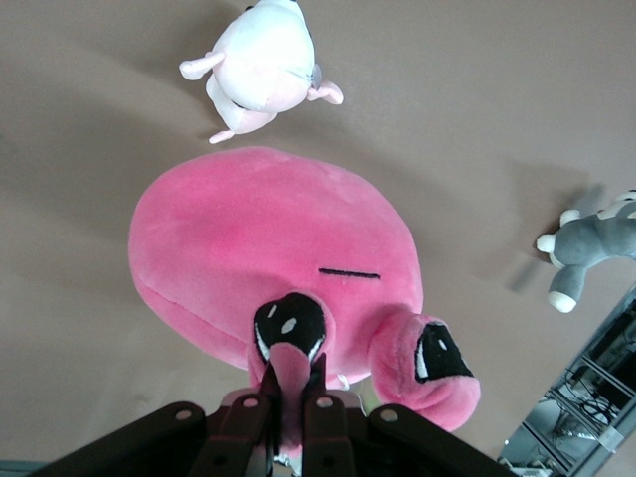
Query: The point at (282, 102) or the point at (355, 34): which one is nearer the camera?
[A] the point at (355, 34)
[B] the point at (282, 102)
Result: B
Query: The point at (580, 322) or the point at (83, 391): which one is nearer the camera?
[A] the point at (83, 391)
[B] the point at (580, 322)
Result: A
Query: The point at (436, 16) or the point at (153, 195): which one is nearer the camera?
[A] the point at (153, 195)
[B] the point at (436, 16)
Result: A
